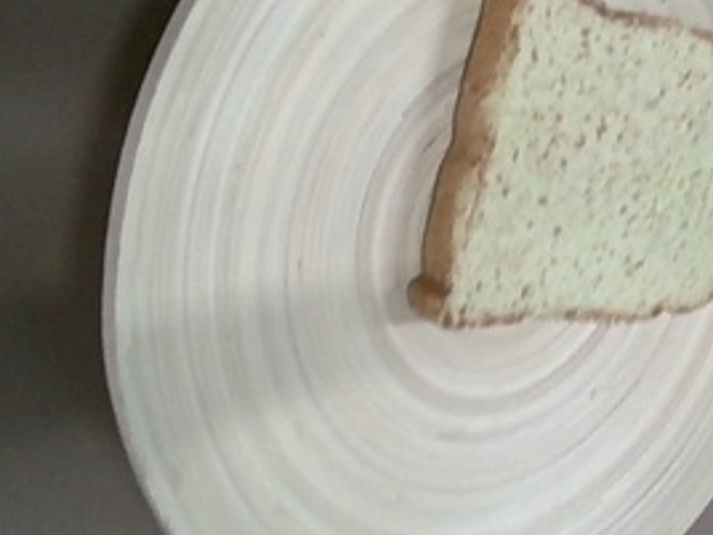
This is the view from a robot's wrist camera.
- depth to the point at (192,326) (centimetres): 28.0
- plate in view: 1
